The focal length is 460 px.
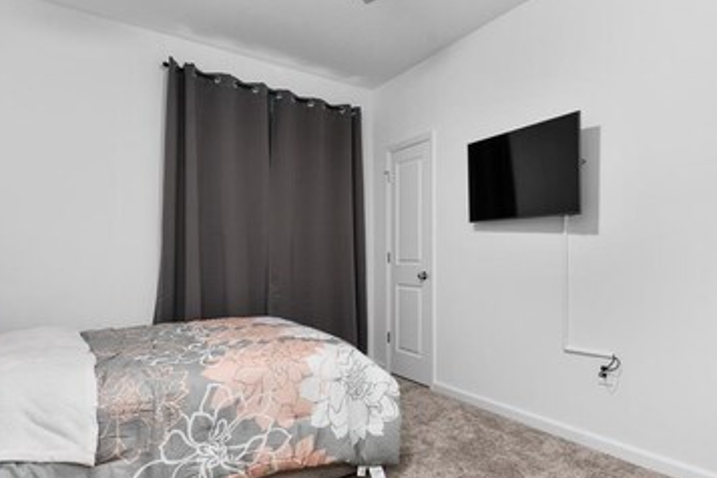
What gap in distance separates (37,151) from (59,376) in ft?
6.57

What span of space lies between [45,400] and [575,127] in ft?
7.88

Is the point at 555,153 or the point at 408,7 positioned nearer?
the point at 555,153

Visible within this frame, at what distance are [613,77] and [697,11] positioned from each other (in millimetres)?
453

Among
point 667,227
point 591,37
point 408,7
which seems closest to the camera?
point 667,227

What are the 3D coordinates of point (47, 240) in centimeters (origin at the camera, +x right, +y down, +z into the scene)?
(-178, 1, 330)

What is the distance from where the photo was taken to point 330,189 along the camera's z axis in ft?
13.2

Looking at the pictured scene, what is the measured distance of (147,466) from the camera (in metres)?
1.78

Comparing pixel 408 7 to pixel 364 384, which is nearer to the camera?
pixel 364 384

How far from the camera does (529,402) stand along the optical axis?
2619 millimetres

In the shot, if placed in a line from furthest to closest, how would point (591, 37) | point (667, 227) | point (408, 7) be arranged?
point (408, 7) → point (591, 37) → point (667, 227)

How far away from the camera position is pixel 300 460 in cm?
199

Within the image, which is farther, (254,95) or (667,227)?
(254,95)

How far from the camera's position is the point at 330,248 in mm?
3987

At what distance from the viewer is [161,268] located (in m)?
3.45

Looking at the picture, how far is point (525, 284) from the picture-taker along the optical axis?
2665mm

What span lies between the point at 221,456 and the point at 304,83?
9.89ft

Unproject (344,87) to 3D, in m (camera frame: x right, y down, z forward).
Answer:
(-0.05, -1.32, 4.21)

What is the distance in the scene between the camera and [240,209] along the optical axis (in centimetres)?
365

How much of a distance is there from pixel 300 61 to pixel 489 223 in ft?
6.63

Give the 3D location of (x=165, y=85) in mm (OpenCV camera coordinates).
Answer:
(-1237, -1052, 3596)

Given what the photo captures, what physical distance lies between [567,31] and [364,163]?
220 centimetres

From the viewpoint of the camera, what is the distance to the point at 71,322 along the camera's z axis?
10.9ft
